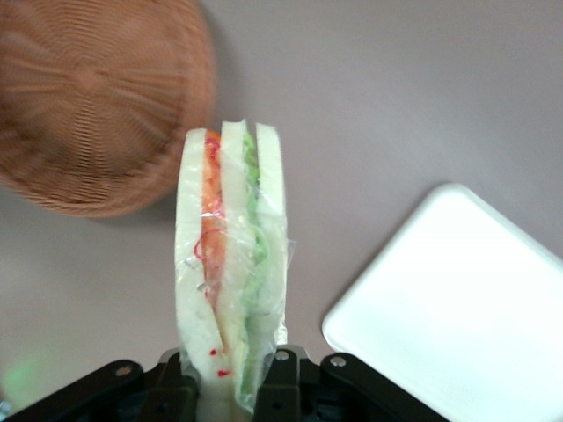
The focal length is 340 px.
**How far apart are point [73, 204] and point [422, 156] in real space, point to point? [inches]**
15.9in.

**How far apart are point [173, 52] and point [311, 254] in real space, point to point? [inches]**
11.2in.

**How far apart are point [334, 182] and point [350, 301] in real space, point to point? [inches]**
6.3in.

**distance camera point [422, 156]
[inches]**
15.8in.

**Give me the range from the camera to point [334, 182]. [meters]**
0.414m.

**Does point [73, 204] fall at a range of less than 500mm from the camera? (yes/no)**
Yes.

